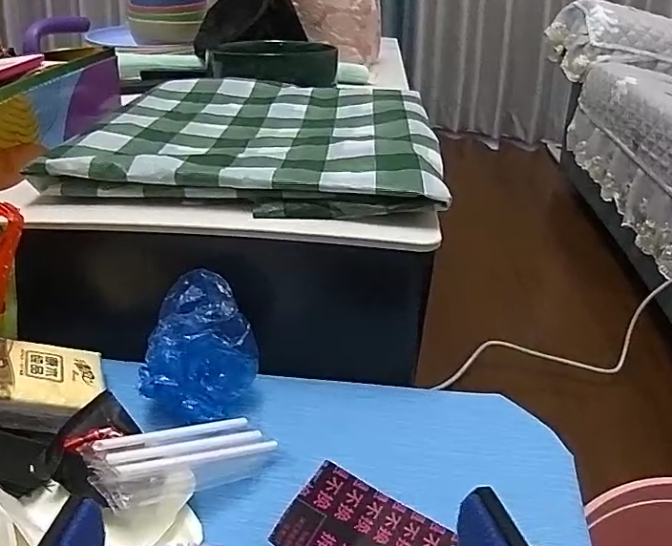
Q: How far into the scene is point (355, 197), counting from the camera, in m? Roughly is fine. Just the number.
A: 0.32
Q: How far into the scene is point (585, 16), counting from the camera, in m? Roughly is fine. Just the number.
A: 1.42
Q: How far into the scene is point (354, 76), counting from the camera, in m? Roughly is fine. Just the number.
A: 0.70
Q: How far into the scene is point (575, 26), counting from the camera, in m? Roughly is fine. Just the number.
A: 1.46
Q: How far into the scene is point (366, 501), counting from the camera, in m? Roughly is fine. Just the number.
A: 0.24
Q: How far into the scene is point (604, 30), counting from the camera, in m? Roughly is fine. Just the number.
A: 1.38
